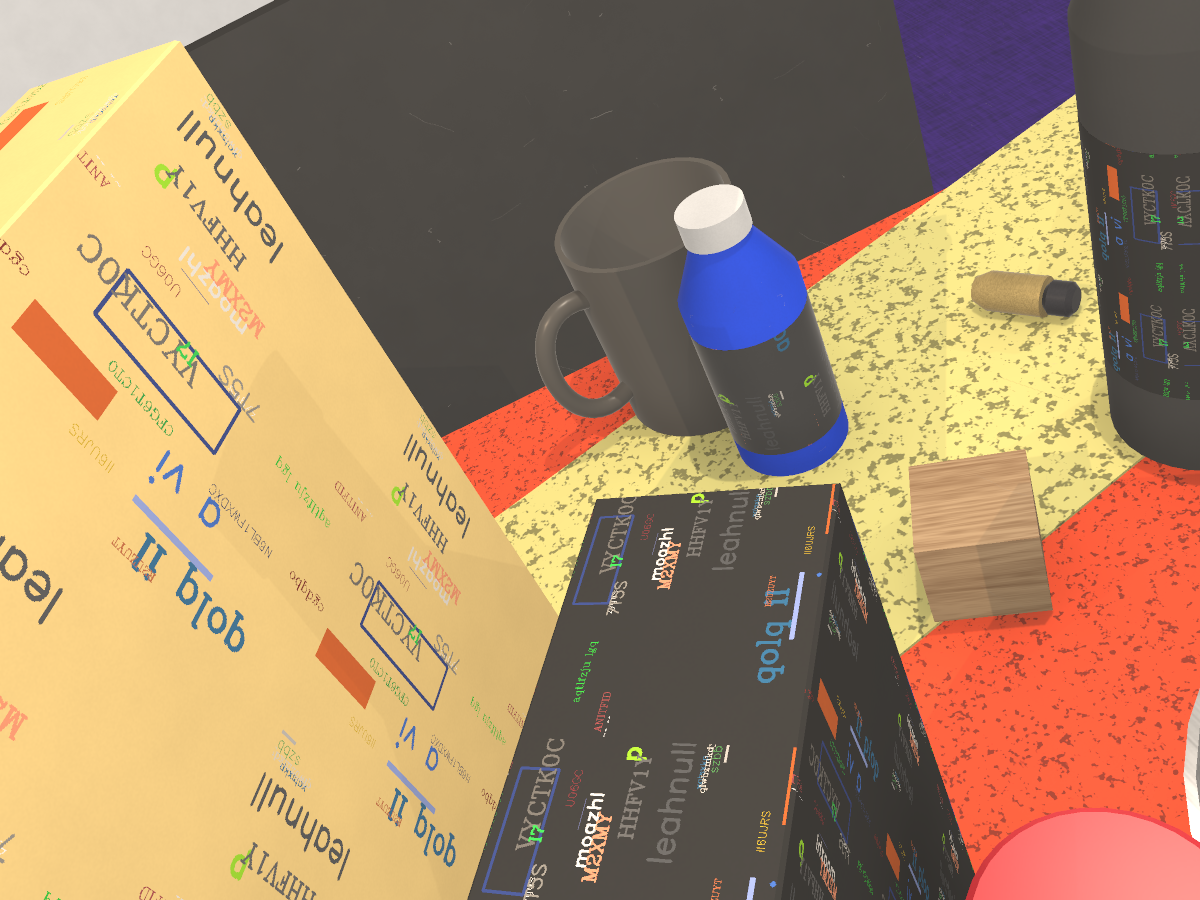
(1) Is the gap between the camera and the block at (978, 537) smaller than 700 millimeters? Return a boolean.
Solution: true
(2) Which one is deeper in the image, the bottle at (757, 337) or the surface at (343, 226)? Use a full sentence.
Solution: For the surface at (343, 226) versus the bottle at (757, 337), the deeper object is the surface at (343, 226).
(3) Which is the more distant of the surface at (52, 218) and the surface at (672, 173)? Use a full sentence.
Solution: Of the surface at (52, 218) and the surface at (672, 173), the one farther from the camera is the surface at (672, 173).
